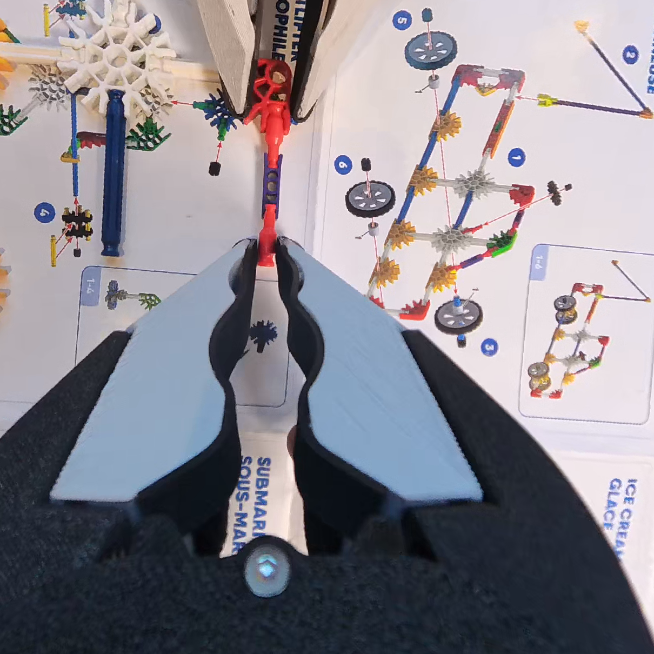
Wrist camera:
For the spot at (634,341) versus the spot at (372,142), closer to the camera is the spot at (372,142).
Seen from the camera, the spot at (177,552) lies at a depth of 5.7 cm.
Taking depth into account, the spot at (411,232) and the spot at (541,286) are 5.5 cm apart.
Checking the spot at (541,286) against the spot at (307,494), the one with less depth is the spot at (307,494).
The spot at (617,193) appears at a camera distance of 17.8 cm.
